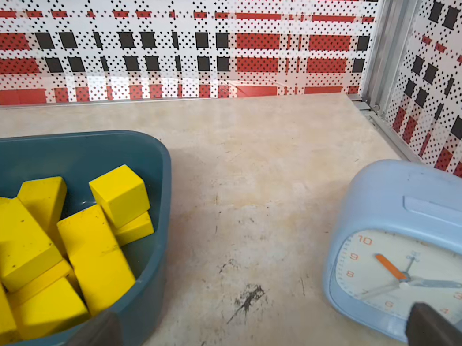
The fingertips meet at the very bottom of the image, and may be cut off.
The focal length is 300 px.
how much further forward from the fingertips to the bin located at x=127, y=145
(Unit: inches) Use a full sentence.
Depth-wise, along the approach, the bin located at x=127, y=145 lies in front of the fingers by 6.3 inches.

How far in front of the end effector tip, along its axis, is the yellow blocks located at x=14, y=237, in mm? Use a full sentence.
Along the gripper's pointing direction, the yellow blocks located at x=14, y=237 lies ahead of the fingertips by 87 millimeters.

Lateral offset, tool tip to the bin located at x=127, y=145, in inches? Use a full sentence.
For the fingers to line up with the bin located at x=127, y=145, the hand should shift 4.4 inches left.

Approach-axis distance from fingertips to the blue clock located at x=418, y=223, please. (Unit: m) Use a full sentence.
The blue clock located at x=418, y=223 lies ahead of the gripper tips, along the gripper axis, by 0.059 meters.

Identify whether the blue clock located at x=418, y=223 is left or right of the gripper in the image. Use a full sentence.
Aligning the TCP with the blue clock located at x=418, y=223 requires a shift to the right.

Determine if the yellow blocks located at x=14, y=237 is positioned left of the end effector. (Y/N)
Y

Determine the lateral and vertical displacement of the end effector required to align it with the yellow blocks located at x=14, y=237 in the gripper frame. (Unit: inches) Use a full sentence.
The in-plane displacement from the gripper axis to the yellow blocks located at x=14, y=237 amounts to 6.3 inches left and 1.5 inches down.

